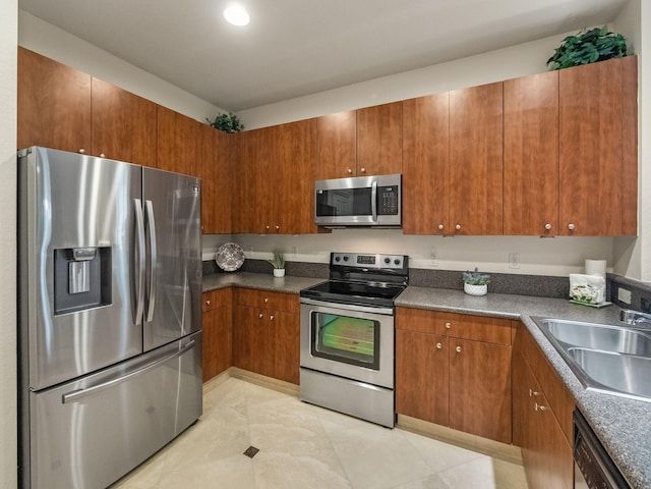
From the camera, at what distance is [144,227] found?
1734 millimetres

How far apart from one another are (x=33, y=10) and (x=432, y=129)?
2776 millimetres

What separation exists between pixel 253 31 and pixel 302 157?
1002 millimetres

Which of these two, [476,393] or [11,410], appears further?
[476,393]

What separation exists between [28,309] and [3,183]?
1.86ft

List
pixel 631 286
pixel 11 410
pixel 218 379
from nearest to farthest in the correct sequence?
pixel 11 410 < pixel 631 286 < pixel 218 379

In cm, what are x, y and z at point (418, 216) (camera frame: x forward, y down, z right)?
(229, -22, 73)

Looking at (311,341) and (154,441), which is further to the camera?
(311,341)

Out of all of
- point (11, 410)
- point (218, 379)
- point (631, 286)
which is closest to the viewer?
point (11, 410)

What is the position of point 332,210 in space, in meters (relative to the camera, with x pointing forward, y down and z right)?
(2.58, -0.30, 0.06)

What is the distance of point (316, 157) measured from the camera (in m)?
2.67

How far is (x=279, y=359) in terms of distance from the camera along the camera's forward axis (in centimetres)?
259

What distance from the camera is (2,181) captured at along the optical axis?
1.30m

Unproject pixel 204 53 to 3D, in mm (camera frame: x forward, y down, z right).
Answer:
(2324, -1510, -954)

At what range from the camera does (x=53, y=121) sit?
5.82 ft

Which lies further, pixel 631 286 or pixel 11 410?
pixel 631 286

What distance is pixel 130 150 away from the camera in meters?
2.22

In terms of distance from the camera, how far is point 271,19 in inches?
76.9

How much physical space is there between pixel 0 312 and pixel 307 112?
275cm

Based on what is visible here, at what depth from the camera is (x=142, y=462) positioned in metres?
1.77

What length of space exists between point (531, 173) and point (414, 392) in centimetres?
168

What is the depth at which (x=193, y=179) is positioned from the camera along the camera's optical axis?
2.08 metres

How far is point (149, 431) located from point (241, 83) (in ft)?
9.46
